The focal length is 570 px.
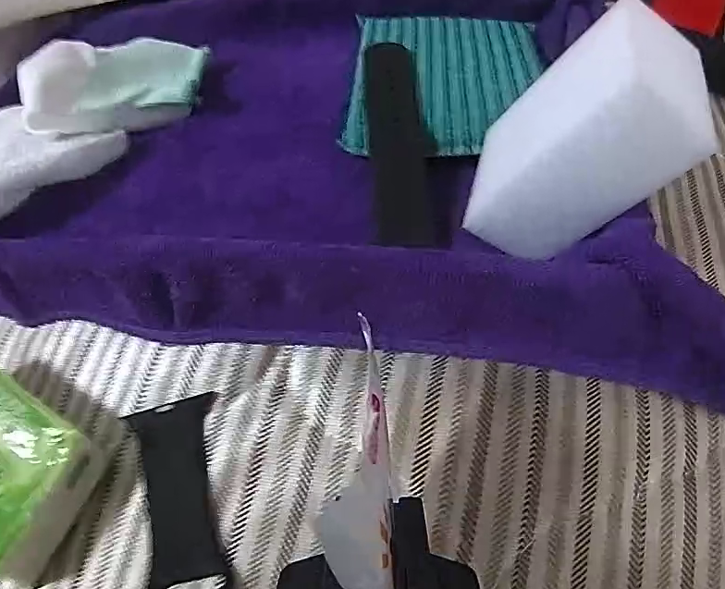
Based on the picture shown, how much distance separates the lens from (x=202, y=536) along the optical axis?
0.478ft

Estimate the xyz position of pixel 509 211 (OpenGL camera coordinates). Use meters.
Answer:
(0.044, 0.026, -0.166)

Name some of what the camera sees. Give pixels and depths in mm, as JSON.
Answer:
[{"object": "teal cloth", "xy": [444, 81], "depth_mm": 232}, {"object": "black strap", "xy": [402, 155], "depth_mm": 206}, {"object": "white sponge block", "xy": [587, 137], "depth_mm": 135}]

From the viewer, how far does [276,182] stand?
8.91 inches

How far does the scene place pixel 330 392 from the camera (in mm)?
170

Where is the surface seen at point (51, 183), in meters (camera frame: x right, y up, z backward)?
(-0.148, 0.057, -0.240)

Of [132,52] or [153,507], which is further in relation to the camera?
[132,52]

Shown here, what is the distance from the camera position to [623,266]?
0.459ft

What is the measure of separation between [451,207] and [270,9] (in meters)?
0.187

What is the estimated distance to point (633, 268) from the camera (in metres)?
0.139

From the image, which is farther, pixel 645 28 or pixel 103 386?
pixel 103 386

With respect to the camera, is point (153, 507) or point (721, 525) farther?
point (153, 507)

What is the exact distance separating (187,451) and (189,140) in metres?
0.157

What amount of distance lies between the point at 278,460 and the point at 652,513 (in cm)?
10.8

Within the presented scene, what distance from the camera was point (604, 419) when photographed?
0.153 meters

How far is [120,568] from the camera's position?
5.59 inches

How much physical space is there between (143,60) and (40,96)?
61 millimetres

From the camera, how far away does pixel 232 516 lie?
14.9 cm
